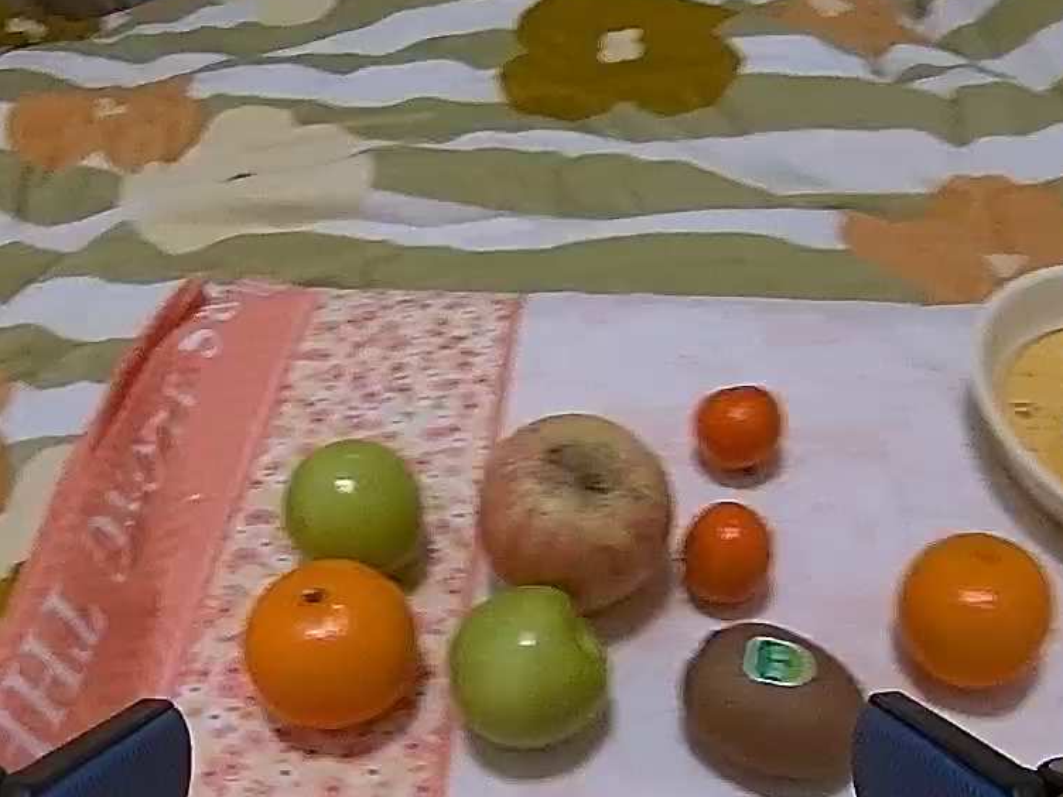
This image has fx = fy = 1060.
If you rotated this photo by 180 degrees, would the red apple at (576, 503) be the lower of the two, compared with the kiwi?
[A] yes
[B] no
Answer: [A]
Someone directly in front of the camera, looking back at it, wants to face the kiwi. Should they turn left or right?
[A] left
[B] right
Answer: [A]
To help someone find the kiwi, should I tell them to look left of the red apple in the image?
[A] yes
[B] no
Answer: [B]
